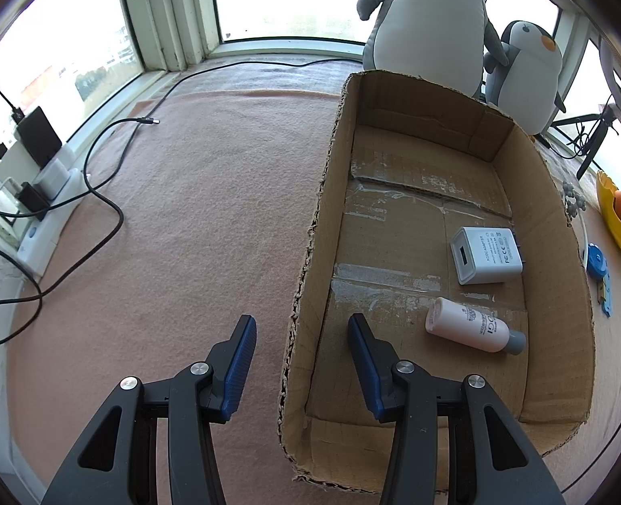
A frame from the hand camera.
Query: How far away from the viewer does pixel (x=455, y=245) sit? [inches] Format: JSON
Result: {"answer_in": 5.7}
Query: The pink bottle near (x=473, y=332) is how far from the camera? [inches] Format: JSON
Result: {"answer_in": 4.2}
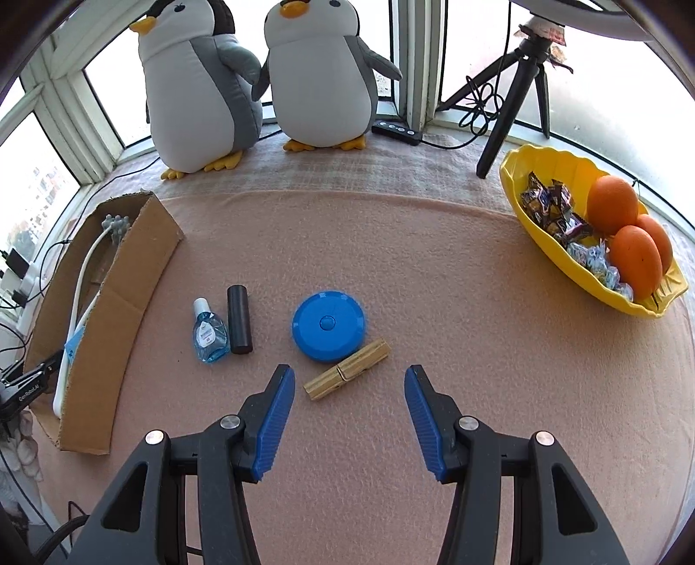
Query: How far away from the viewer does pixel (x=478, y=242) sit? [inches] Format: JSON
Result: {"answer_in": 8.4}
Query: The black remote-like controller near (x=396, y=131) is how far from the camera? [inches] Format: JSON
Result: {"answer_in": 11.5}
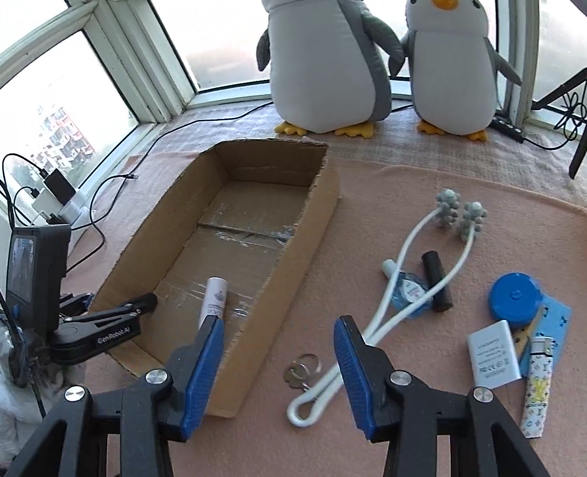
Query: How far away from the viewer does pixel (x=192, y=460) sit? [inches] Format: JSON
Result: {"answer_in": 7.1}
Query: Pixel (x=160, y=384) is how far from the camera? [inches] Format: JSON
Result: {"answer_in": 2.6}
